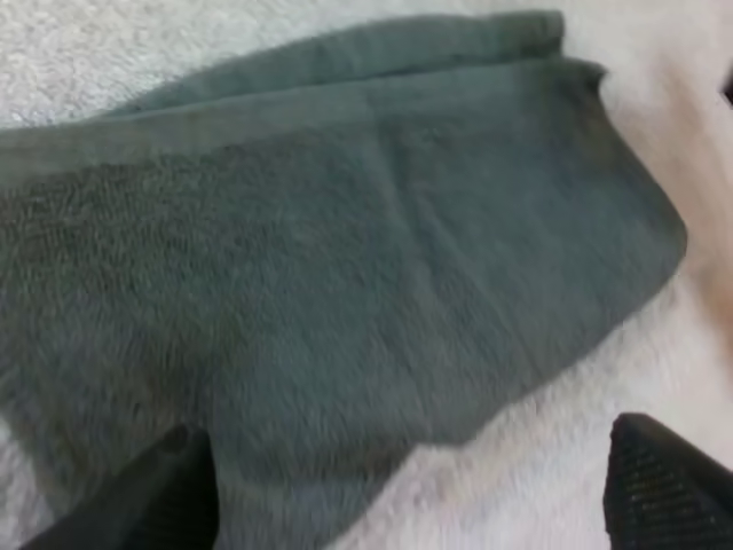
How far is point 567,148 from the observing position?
323mm

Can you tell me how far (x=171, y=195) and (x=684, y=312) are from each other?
11.14 inches

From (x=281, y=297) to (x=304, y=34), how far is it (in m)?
0.09

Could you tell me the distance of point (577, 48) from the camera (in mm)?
340

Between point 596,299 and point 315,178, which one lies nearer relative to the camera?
point 315,178

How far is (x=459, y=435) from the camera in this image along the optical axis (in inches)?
9.94

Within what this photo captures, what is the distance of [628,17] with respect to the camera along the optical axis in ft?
1.24

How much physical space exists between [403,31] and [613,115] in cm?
14.1

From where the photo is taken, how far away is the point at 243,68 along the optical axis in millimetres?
214

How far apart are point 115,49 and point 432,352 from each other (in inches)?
5.48

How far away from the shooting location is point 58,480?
6.58 inches

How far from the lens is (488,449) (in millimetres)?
261

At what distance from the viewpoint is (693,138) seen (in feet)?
1.34

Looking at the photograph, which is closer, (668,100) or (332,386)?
(332,386)

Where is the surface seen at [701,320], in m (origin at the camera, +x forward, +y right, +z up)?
(0.382, 0.174, -0.018)

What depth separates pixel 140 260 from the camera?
0.609ft

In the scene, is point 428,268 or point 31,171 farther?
point 428,268

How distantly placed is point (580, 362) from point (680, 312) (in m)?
0.10

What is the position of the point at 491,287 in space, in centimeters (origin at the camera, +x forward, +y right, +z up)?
(27.5, 4.4, 0.0)

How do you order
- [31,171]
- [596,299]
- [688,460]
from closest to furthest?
[688,460] < [31,171] < [596,299]

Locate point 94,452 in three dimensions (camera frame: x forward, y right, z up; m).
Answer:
(0.173, -0.070, -0.040)

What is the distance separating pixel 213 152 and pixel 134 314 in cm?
5.3

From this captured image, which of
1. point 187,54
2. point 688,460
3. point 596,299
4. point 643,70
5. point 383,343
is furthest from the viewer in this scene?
point 643,70
